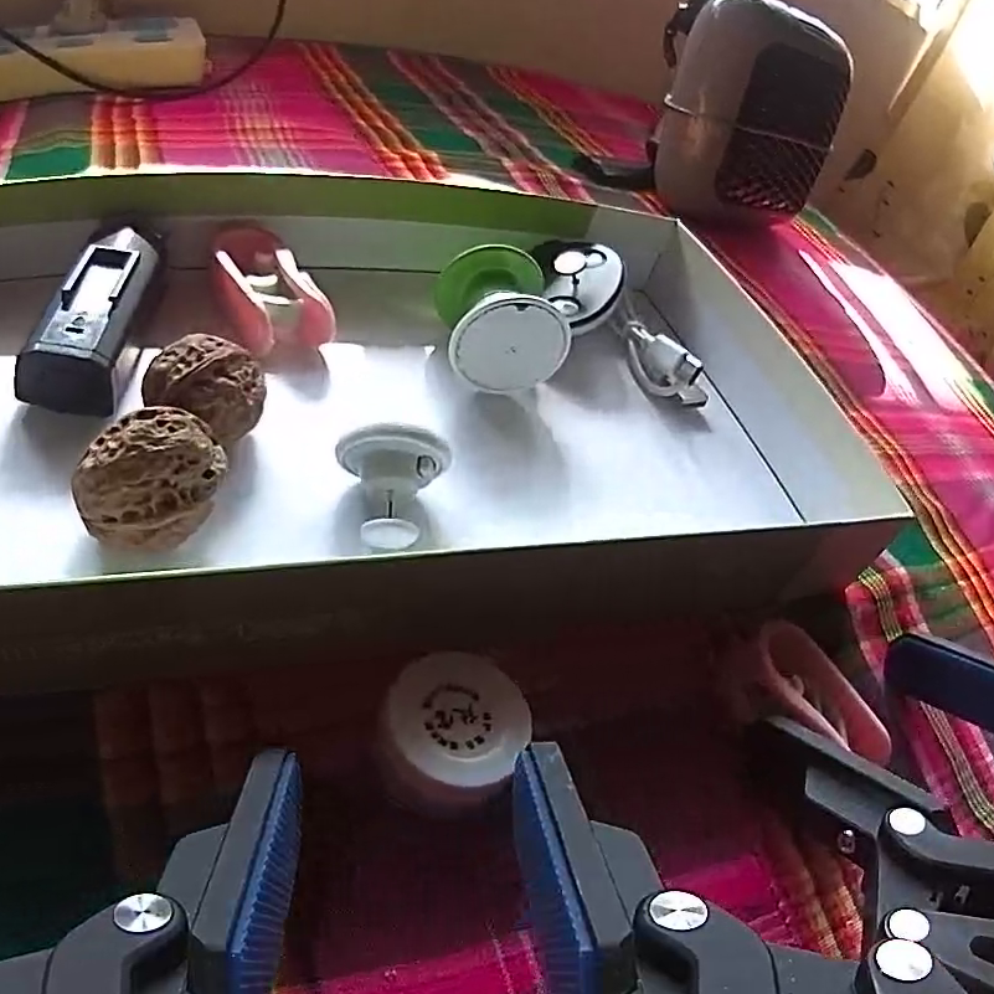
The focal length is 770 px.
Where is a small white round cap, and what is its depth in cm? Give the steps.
Location: (453, 726)
Endpoints: (449, 813), (460, 653)
Apparent size = sqrt((460 - 449)**2 + (813 - 653)**2) = 160 px
True size ~ 2.9 cm
Depth = focal length * true size / apparent size = 770 * 2.9 / 160 = 14.0 cm
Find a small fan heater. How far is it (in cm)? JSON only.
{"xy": [757, 101], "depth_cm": 29.5}
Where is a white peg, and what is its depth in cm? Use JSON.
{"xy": [392, 470], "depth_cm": 16.6}
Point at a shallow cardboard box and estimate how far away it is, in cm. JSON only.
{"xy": [206, 639], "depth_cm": 13.2}
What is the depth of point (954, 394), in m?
0.330
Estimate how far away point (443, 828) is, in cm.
13.8
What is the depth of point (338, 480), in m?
0.183
